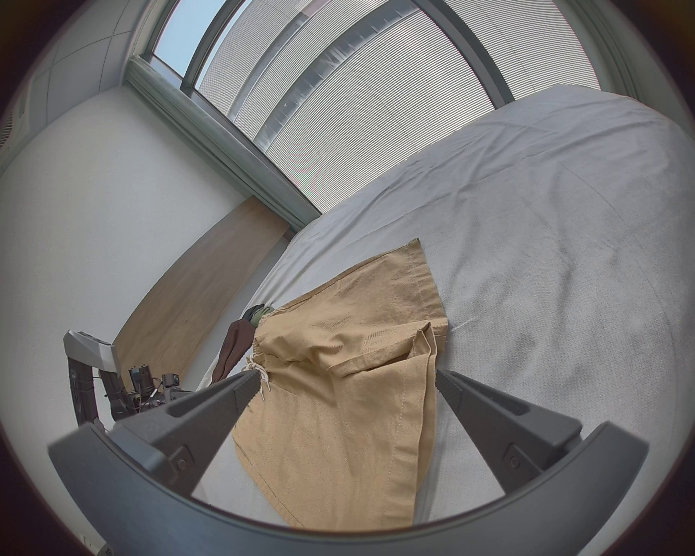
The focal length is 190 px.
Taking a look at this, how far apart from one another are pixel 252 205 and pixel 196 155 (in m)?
0.674

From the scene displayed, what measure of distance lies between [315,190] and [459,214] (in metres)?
1.168

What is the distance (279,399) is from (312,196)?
4.253ft

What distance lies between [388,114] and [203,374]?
1.675 metres

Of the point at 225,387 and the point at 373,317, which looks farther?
the point at 373,317

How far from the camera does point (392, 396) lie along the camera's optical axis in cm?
13.0

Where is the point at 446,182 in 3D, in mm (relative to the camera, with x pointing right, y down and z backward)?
(243, -233, -395)

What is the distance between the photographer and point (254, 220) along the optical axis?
4.062ft

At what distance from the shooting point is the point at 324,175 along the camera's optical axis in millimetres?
1164

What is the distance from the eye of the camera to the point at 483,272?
19.3 centimetres

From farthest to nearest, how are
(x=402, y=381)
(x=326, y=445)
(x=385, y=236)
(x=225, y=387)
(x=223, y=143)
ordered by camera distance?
(x=223, y=143)
(x=385, y=236)
(x=326, y=445)
(x=402, y=381)
(x=225, y=387)

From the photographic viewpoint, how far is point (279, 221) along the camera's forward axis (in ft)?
4.550

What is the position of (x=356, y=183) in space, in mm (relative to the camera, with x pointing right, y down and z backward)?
(66, -617, -1147)

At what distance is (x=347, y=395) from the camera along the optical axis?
0.174 m

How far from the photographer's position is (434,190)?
41.0 cm

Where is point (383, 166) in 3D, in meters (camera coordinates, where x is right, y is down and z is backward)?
(0.224, -0.676, -1.027)

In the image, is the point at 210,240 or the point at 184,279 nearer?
the point at 184,279

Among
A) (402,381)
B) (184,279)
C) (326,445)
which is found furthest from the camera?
(184,279)

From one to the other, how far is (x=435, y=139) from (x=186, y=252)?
1.536 metres

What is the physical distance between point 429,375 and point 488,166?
44.7 centimetres

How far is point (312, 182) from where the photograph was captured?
121.8cm

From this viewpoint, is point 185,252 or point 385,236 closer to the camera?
point 385,236

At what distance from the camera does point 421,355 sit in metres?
0.134
